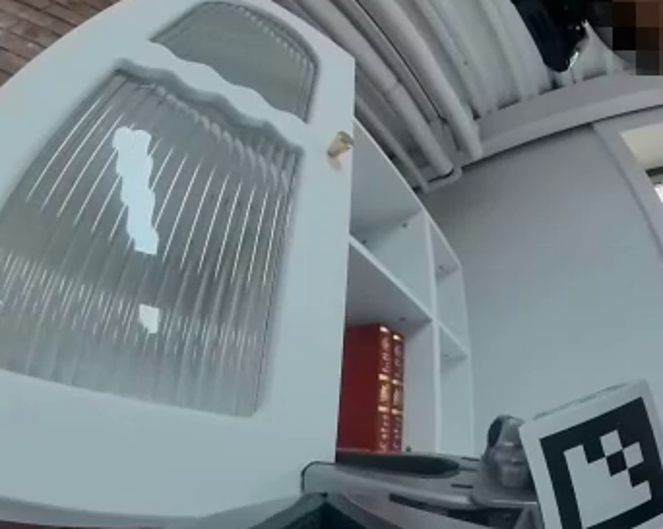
Taking depth into account, pixel (400, 276) and pixel (479, 367) are 612 mm apart.
Between pixel (101, 367) and pixel (388, 421), the one that comes first in depth is pixel (101, 367).
In this image, pixel (466, 192) is behind pixel (419, 289) by roughly 815 mm.
The depth of pixel (400, 276) is 710 mm.
